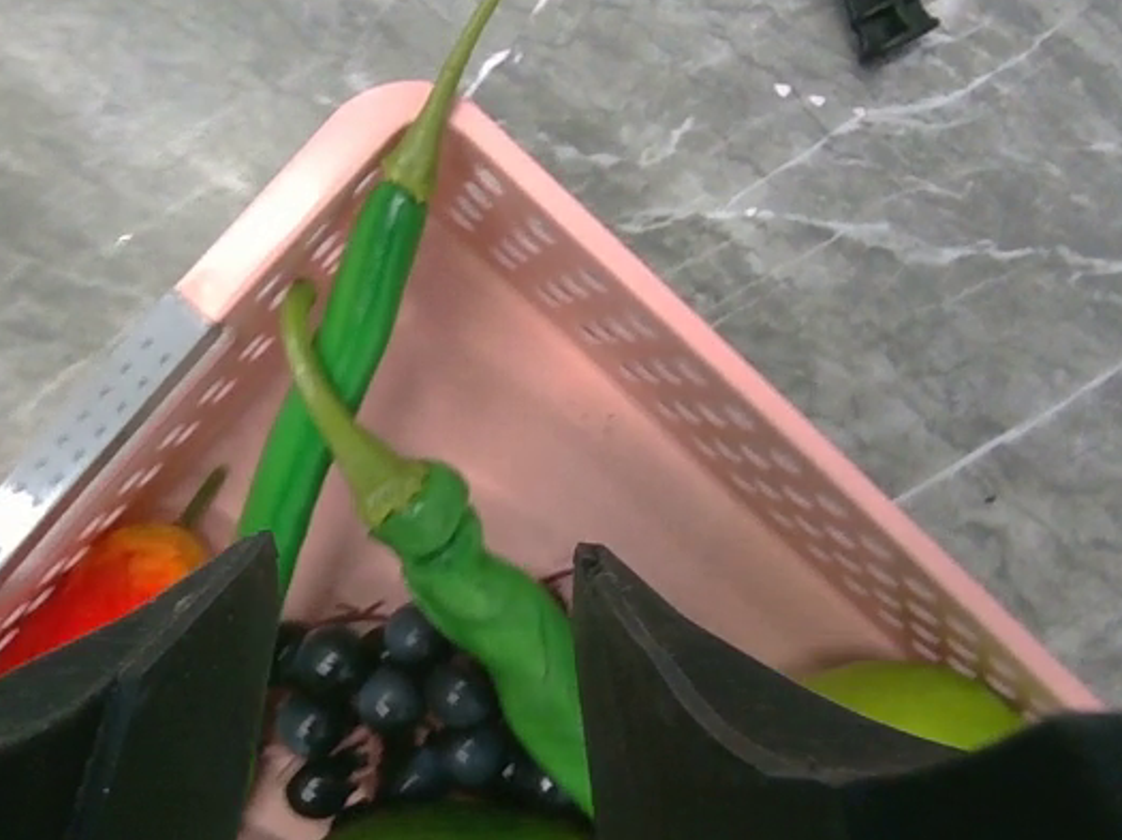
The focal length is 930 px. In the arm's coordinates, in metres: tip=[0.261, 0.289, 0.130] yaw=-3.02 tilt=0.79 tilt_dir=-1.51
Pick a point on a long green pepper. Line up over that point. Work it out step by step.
Long green pepper: pixel (486, 601)
Where the gripper would land: (415, 515)
Gap right in the image ≈ 0.015 m
Gap up in the image ≈ -0.020 m
Image right, in the arm's axes = (cos(yaw), sin(yaw)) = (cos(-3.02), sin(-3.02)) = (-0.993, -0.121)
Image up, in the arm's axes = (-sin(yaw), cos(yaw)) = (0.121, -0.993)
Move = gap right * image right + gap up * image up = 0.015 * (-0.993, -0.121) + (-0.020) * (0.121, -0.993) = (-0.017, 0.018) m
Target = tip + move = (0.261, 0.289) + (-0.017, 0.018) = (0.244, 0.307) m
Length of the move = sqrt((-0.017)^2 + 0.018^2) = 0.025 m
Lined up to begin with (within 0.02 m)? 0.025 >= 0.02, so no
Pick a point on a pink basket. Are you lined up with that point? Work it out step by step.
Pink basket: pixel (561, 381)
Where the gripper would land: (415, 515)
Gap right in the image ≈ 0.042 m
Gap up in the image ≈ 0.026 m
Image right, in the arm's axes = (cos(yaw), sin(yaw)) = (cos(-3.02), sin(-3.02)) = (-0.993, -0.121)
Image up, in the arm's axes = (-sin(yaw), cos(yaw)) = (0.121, -0.993)
Move = gap right * image right + gap up * image up = 0.042 * (-0.993, -0.121) + 0.026 * (0.121, -0.993) = (-0.039, -0.031) m
Target = tip + move = (0.261, 0.289) + (-0.039, -0.031) = (0.222, 0.258) m
Length of the move = sqrt((-0.039)^2 + (-0.031)^2) = 0.050 m
Lined up (within 0.02 m)? 0.050 >= 0.02, so no
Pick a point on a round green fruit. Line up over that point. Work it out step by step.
Round green fruit: pixel (939, 704)
Where the gripper would land: (415, 515)
Gap right in the image ≈ 0.126 m
Gap up in the image ≈ -0.051 m
Image right, in the arm's axes = (cos(yaw), sin(yaw)) = (cos(-3.02), sin(-3.02)) = (-0.993, -0.121)
Image up, in the arm's axes = (-sin(yaw), cos(yaw)) = (0.121, -0.993)
Move = gap right * image right + gap up * image up = 0.126 * (-0.993, -0.121) + (-0.051) * (0.121, -0.993) = (-0.131, 0.035) m
Target = tip + move = (0.261, 0.289) + (-0.131, 0.035) = (0.130, 0.324) m
Length of the move = sqrt((-0.131)^2 + 0.035^2) = 0.136 m
Lined up to begin with (within 0.02 m)? 0.136 >= 0.02, so no
